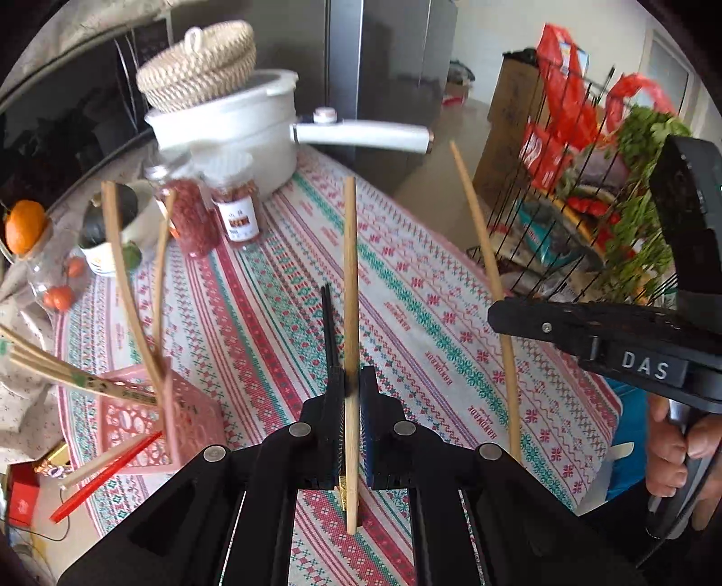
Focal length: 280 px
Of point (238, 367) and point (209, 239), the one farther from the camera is point (209, 239).
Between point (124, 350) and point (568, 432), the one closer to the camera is point (568, 432).
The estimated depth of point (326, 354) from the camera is 26.4 cm.
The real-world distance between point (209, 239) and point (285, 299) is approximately 14.2 cm.
